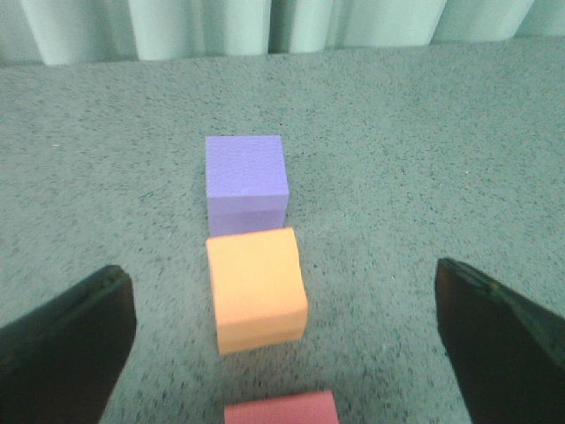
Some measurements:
[request] Is the spot at (229,382) less than 600 millimetres away from where the picture was taken? True or false?
[reply] true
[request] Depth comparison between the spot at (425,37) and the spot at (170,121): which is farther?
[reply] the spot at (425,37)
[request] what depth is the spot at (422,197) at
[reply] 401 millimetres
[request] For the spot at (523,96) and the spot at (24,237), which is farther from the camera?
[reply] the spot at (523,96)
